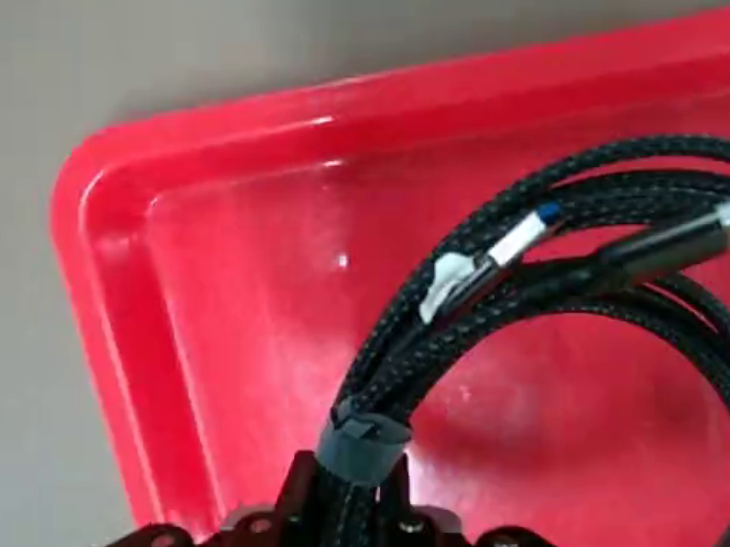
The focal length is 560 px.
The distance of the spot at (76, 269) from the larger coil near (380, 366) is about 138 millimetres.
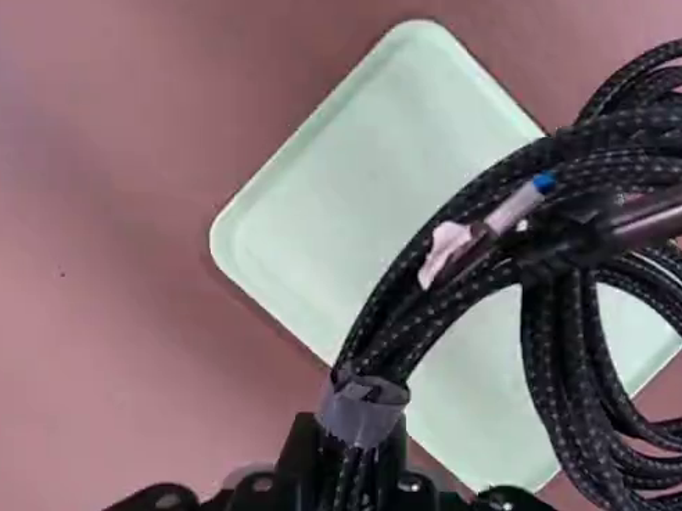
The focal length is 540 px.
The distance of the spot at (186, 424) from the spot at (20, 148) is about 266 millimetres.
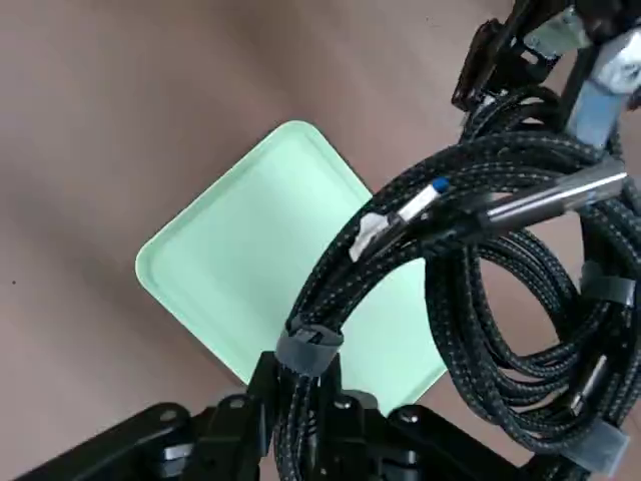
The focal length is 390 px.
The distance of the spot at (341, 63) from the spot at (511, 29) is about 318 millimetres.
